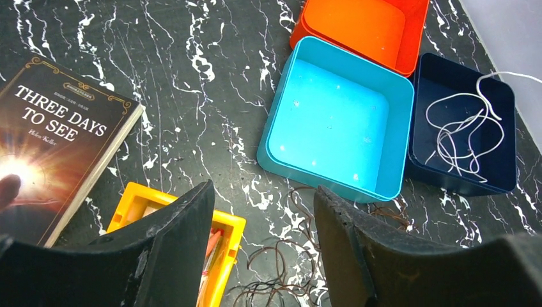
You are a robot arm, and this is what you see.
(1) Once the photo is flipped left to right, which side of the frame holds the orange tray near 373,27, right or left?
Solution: Left
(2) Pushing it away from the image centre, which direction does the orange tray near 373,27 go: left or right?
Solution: Right
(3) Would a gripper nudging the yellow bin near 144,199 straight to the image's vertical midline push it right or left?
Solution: Right
